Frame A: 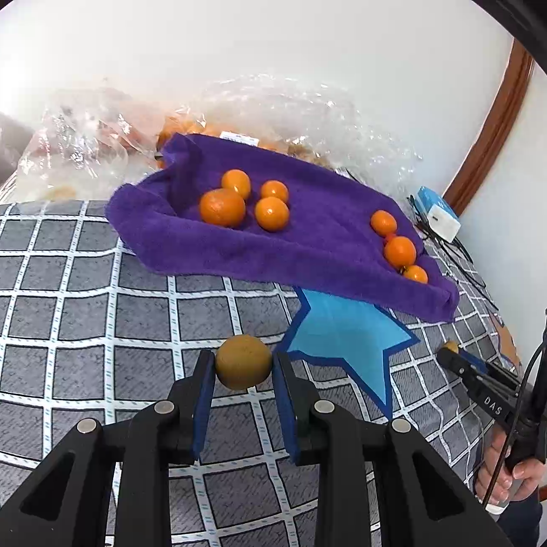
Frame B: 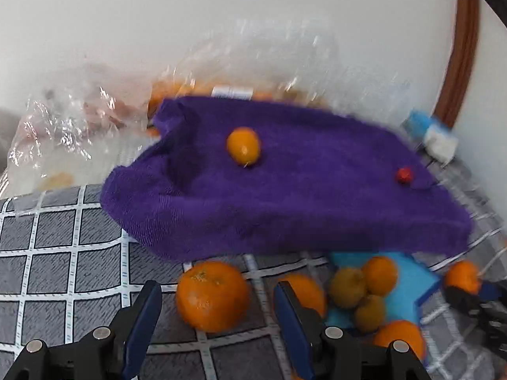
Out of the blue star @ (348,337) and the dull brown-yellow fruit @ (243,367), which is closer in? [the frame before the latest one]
dull brown-yellow fruit

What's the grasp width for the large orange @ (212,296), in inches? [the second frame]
1.5

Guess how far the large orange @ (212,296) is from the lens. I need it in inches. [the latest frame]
4.6

